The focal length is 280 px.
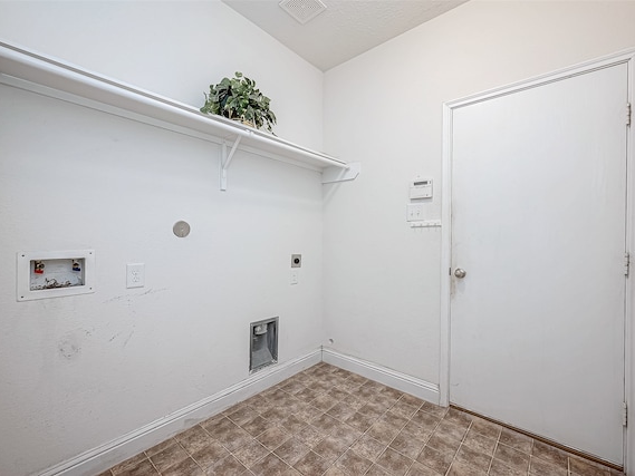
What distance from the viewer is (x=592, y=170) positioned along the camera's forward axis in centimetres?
156

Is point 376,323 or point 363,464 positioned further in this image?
point 376,323

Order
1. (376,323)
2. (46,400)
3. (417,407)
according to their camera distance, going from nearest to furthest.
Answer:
(46,400)
(417,407)
(376,323)

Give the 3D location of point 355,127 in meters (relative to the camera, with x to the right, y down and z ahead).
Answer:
(0.34, -0.98, 2.54)

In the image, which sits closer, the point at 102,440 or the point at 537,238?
the point at 102,440

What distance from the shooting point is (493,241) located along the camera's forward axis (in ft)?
6.13

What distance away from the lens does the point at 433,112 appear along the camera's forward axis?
210 centimetres

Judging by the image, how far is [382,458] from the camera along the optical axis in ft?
5.10

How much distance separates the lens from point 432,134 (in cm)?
210

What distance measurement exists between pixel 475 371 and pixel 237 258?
5.96 ft

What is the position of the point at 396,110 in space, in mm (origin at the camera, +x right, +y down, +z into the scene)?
(633, -1021, 2290)

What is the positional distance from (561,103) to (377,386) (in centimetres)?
227

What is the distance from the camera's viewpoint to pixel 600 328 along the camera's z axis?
1540 millimetres

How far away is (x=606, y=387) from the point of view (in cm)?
152

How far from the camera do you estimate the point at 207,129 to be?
5.86 feet

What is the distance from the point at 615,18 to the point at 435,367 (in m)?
2.28

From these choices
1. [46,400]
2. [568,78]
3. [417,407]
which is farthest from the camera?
[417,407]

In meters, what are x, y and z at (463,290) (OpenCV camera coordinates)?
(1.01, 0.36, 1.98)

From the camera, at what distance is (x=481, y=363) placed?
191 centimetres

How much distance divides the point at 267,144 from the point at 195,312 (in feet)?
4.01

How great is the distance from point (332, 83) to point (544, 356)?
270cm

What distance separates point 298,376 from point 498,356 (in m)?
1.51
